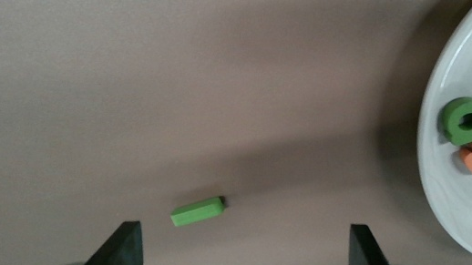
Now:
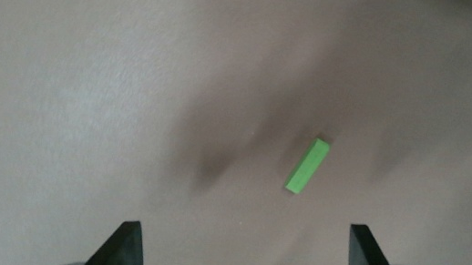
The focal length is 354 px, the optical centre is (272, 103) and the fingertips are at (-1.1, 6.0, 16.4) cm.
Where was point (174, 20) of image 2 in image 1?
[176, 42]
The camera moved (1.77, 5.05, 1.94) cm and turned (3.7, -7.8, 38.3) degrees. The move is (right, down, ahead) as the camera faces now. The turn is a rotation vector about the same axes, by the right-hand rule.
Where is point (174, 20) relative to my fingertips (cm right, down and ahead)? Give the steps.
Same point in image 1: (176, 42)
Lens distortion: small
With the camera's turn undone = (176, 42) rotated by (-3.7, 7.8, -38.3) degrees = (214, 120)
Shift in y = 120 - 20 = 100 px
Pixels from centre = 120 - 103 = 17 px
Depth = (focal length * move down - pixels from centre * move ahead) / shift = (354 * 5.05 - 17 * 1.94) / 100 = (1787.7 - 32.98) / 100 = 1754.72 / 100 = 17.5 cm
Right of the camera = (x - centre x) * depth / focal length = (174 - 272) * 17.5 / 354 = -4.8 cm
Down from the camera = (y - centre y) * depth / focal length = (20 - 103) * 17.5 / 354 = -4.1 cm
From the fingertips = (right, down, depth) - fingertips = (-4.8, -4.1, 17.5) - (-1.1, 6.0, 16.4) = (-3.7, -10.1, 1.1) cm
Between the fingers? no
